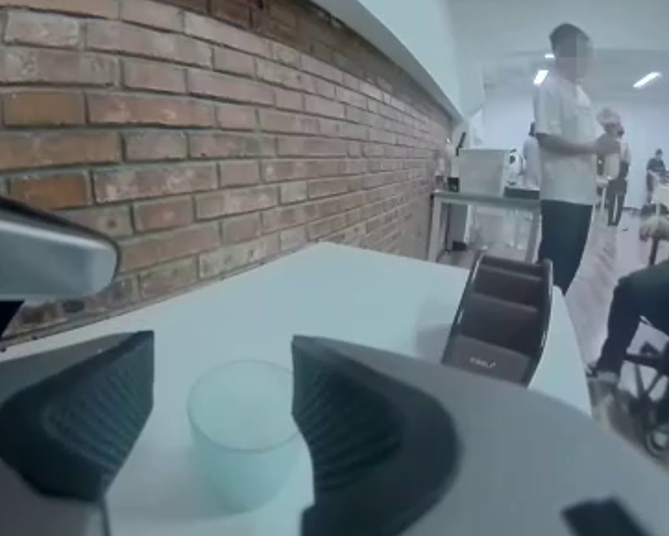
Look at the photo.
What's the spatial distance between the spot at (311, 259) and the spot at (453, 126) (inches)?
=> Straight line: 108.5 in.
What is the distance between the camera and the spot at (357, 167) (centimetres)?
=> Looks like 96.0 cm.
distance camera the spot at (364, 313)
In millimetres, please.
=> It's about 476 mm away.
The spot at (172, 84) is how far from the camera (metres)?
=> Looks like 0.332 m.
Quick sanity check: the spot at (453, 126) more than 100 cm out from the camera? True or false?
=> true
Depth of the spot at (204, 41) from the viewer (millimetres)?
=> Roughly 355 mm.
